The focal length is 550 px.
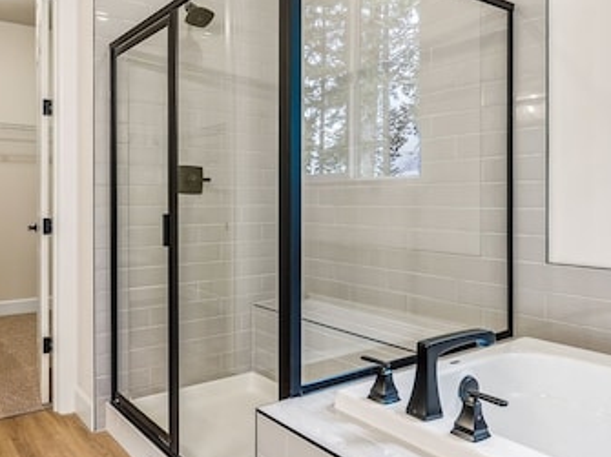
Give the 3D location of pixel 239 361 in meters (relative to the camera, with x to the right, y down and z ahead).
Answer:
(-0.26, 0.53, 2.24)

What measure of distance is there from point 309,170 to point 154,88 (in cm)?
108

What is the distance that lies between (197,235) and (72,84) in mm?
1054

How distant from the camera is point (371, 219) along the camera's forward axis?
2226mm

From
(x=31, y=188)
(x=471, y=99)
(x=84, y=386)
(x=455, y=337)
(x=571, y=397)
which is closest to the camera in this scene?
(x=455, y=337)

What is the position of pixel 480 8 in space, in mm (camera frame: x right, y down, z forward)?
(650, -821, 2019)

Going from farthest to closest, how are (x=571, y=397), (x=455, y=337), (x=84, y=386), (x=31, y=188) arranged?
(x=31, y=188), (x=84, y=386), (x=571, y=397), (x=455, y=337)

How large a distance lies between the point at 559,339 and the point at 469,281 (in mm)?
363

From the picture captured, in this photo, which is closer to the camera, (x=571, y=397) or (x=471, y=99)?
(x=571, y=397)

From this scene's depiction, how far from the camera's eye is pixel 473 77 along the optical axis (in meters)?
2.10

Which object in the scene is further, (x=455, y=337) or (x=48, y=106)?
(x=48, y=106)

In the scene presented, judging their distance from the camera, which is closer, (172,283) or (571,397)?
(571,397)

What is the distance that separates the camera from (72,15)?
2.61m

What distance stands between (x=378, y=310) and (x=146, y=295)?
104 cm

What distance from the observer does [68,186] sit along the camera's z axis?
2657 mm

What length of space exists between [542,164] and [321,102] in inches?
32.5

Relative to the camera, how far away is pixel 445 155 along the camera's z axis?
218 cm

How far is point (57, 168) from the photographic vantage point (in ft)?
8.70

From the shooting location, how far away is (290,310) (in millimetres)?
1537

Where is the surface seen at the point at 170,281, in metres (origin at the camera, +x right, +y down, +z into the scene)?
(-0.55, 0.21, 2.27)

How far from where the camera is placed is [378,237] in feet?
7.39

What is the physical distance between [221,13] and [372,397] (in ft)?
4.92

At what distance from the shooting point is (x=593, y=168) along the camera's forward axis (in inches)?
70.8
